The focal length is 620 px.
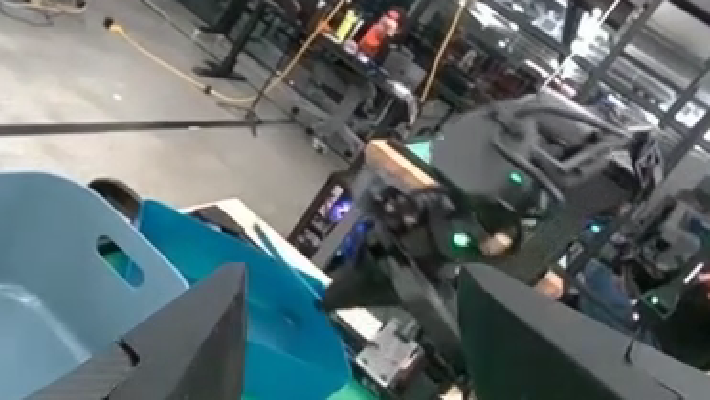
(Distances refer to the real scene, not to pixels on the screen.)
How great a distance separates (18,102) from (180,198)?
80.3 cm

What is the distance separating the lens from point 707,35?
435.9cm

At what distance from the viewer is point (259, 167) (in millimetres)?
3586

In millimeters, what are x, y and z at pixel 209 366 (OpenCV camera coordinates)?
(-18, 21, 76)

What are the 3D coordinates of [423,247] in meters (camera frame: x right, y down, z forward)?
(0.053, 0.038, 0.501)

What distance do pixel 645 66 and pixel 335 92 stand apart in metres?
2.157

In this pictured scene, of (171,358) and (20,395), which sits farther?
(20,395)

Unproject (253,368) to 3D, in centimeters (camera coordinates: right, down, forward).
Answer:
(-10.0, 16.3, 59.9)

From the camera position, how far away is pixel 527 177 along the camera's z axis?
0.449 m

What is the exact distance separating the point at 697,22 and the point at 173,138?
11.736 ft

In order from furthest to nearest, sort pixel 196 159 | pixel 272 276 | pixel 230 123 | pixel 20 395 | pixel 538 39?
pixel 538 39 > pixel 230 123 > pixel 196 159 > pixel 272 276 > pixel 20 395

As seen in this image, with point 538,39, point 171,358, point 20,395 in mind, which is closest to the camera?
point 171,358

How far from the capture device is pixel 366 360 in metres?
0.796

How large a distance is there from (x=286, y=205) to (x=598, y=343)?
331.0 cm

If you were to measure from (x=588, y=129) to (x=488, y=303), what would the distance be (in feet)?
1.474

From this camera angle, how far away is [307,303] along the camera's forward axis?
761mm

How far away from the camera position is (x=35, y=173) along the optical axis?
489 millimetres

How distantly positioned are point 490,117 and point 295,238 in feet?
7.751

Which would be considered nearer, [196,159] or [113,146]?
[113,146]

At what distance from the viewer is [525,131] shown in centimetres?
45.6

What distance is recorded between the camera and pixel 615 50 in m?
4.431

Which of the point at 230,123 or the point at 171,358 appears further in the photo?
the point at 230,123

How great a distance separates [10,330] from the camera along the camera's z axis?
490mm
